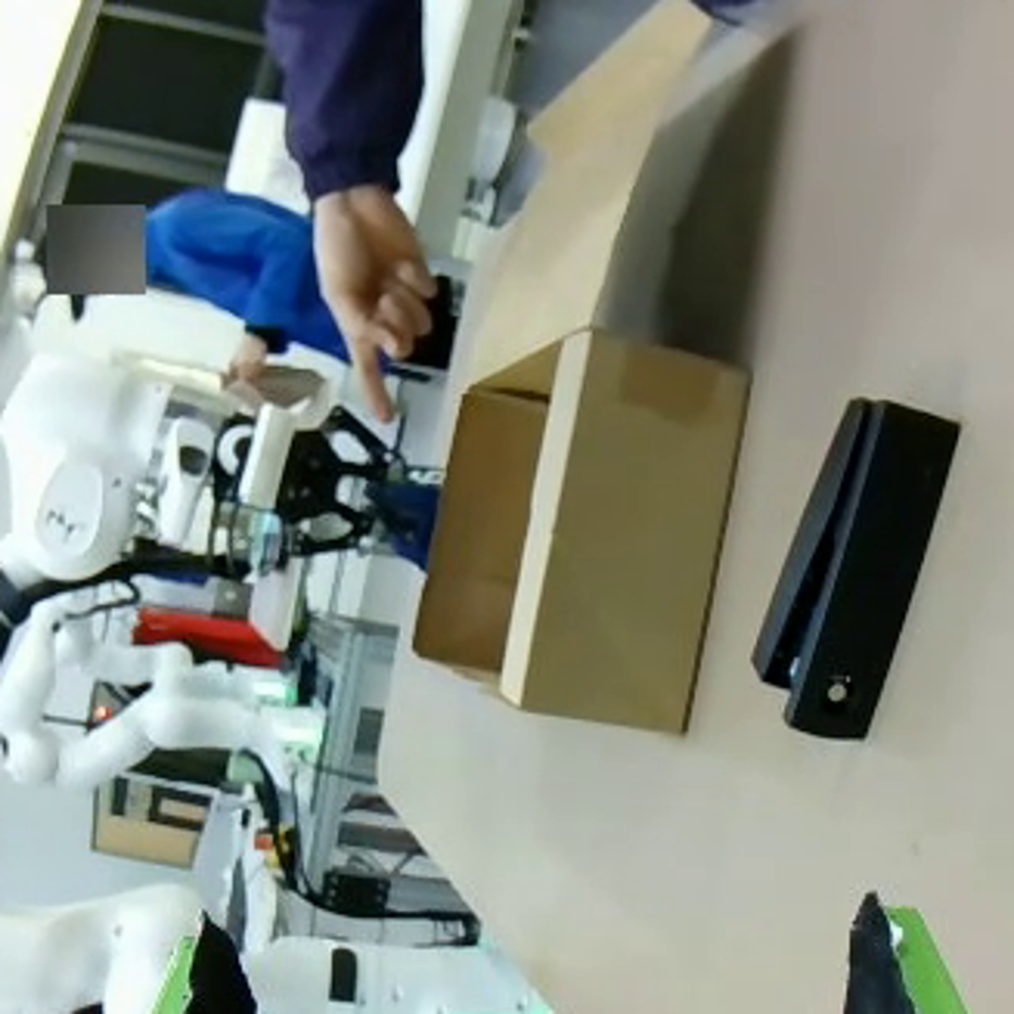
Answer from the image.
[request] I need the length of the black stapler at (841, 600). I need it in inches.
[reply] 4.7 inches
